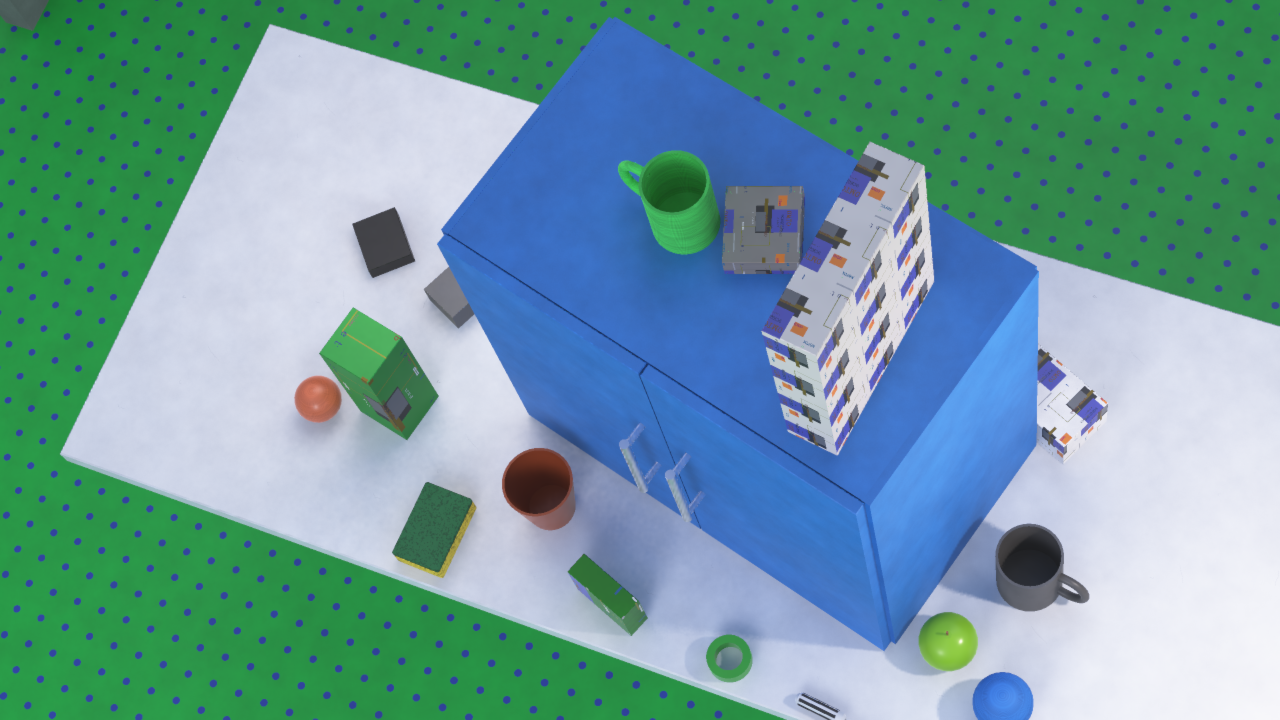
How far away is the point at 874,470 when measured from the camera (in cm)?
234.7

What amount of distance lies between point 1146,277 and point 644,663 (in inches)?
45.02

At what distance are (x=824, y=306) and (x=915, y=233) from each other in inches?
6.44

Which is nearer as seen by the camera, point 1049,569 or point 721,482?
point 721,482

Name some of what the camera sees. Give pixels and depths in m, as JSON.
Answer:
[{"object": "ball", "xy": [318, 399], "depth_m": 2.955}]

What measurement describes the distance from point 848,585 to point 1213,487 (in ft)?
1.577

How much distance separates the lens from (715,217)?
2.432 metres

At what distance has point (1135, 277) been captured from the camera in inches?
141.36

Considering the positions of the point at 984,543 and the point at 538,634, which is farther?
the point at 538,634

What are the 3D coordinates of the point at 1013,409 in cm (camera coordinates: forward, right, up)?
(264.7, 39.8, -5.3)

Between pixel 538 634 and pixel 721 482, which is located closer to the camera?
pixel 721 482

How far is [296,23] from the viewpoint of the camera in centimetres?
394.9

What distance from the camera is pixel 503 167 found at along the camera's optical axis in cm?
252.0

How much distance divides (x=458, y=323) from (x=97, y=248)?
1054mm

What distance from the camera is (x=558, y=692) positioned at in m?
3.489

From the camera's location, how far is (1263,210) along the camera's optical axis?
11.810 feet

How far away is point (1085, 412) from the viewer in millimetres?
2804

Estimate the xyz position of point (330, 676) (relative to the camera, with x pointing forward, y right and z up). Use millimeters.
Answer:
(3546, -442, -452)
